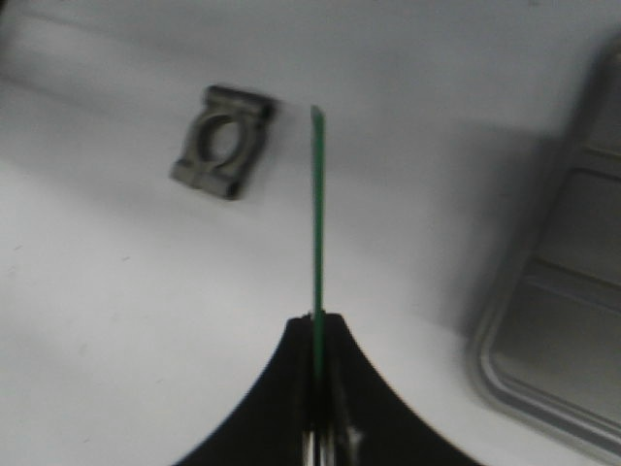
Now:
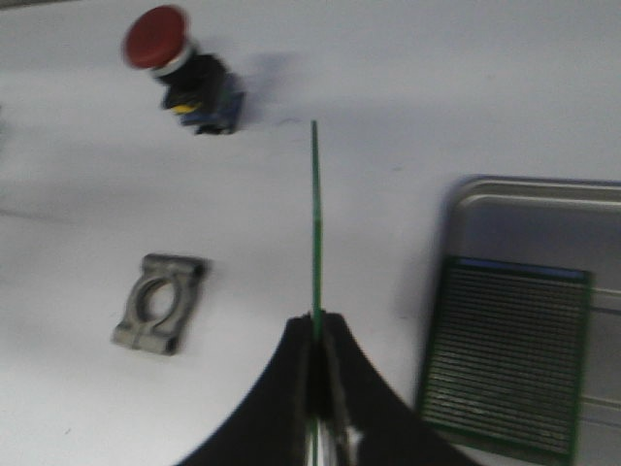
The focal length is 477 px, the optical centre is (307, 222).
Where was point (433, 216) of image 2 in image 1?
[570, 74]
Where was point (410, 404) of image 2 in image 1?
[495, 291]
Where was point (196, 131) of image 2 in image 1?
out of view
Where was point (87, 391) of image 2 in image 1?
[147, 223]
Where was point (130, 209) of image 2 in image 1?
[193, 28]
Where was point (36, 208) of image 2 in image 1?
[91, 17]
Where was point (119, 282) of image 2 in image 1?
[180, 114]
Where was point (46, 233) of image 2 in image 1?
[102, 48]
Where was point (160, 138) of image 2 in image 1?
out of view
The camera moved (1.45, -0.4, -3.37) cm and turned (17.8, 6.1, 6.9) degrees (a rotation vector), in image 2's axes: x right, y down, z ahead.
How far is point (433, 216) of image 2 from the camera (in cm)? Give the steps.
Match in image 1: (570, 74)
Lens distortion: small
Corrected for the turn = (570, 74) rotated by (-17.8, -6.1, -6.9) degrees = (487, 205)
Shift in x = 487 - 433 = 54 px
Pixels from centre = 487 - 307 = 180 px
Depth = (focal length * move right - pixels from centre * move ahead) / shift = (477 * 1.45 - 180 * (-3.37)) / 54 = (691.65 - (-606.6)) / 54 = 1298.25 / 54 = 24.0 cm
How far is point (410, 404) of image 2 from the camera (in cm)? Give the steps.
Match in image 1: (495, 291)
Lens distortion: small
Corrected for the turn = (495, 291) rotated by (-17.8, -6.1, -6.9) degrees = (469, 426)
Shift in x = 469 - 410 = 59 px
Pixels from centre = 469 - 307 = 162 px
Depth = (focal length * move right - pixels from centre * move ahead) / shift = (477 * 1.45 - 162 * (-3.37)) / 59 = (691.65 - (-545.94)) / 59 = 1237.59 / 59 = 21.0 cm
